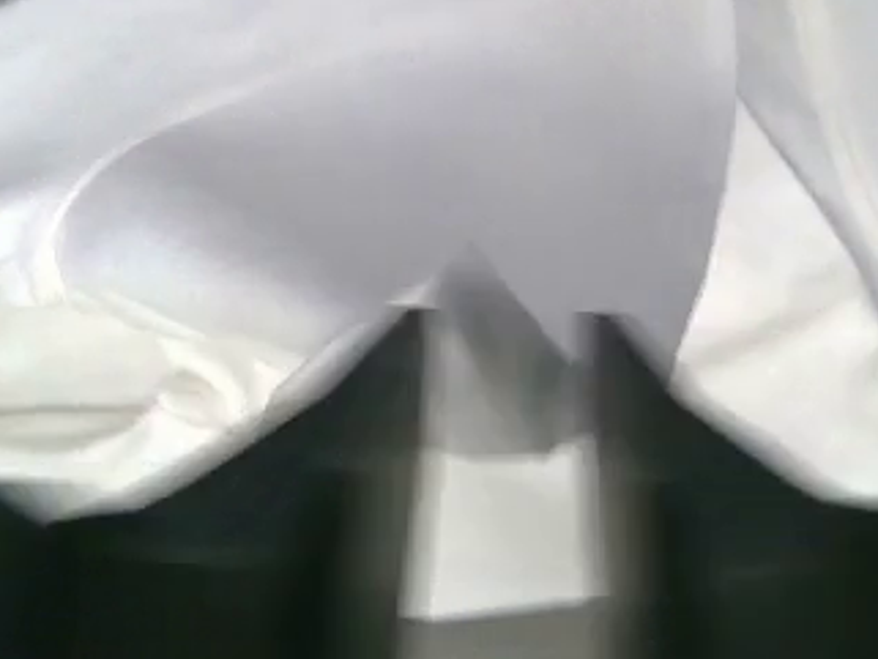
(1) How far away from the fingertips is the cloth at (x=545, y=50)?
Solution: 18.2 cm
